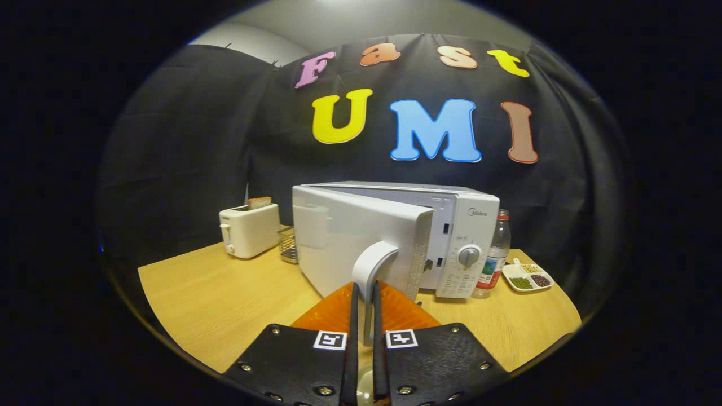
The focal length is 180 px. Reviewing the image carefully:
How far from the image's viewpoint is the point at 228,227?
412 mm

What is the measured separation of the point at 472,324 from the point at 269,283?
0.412m

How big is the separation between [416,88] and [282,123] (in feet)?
2.209

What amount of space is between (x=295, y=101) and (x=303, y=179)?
1.664 feet

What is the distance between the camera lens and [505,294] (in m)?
0.267

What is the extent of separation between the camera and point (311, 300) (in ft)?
0.963

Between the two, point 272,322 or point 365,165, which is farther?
point 365,165

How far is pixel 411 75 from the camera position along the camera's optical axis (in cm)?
55.7

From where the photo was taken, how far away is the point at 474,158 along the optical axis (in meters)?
0.538

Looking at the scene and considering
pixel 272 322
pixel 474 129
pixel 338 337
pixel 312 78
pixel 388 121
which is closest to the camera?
pixel 338 337

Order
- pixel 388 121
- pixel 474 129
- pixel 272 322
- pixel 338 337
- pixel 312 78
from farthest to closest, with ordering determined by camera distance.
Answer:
pixel 312 78 → pixel 388 121 → pixel 474 129 → pixel 272 322 → pixel 338 337

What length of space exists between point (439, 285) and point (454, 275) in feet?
0.117

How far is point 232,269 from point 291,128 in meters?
0.756

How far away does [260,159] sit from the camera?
84.4cm

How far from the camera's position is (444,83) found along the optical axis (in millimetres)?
517

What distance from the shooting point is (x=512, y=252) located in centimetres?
46.3

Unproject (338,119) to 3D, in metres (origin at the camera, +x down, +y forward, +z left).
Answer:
(-0.450, 0.700, 0.122)

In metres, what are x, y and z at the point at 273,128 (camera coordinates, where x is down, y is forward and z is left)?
(-0.502, 0.804, 0.492)

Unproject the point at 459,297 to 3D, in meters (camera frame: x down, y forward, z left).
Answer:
(0.184, 0.273, -0.172)

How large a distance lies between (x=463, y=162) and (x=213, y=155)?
1.117m

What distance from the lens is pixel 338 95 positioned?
687 mm

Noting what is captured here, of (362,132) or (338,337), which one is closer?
(338,337)

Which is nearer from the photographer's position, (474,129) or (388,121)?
(474,129)
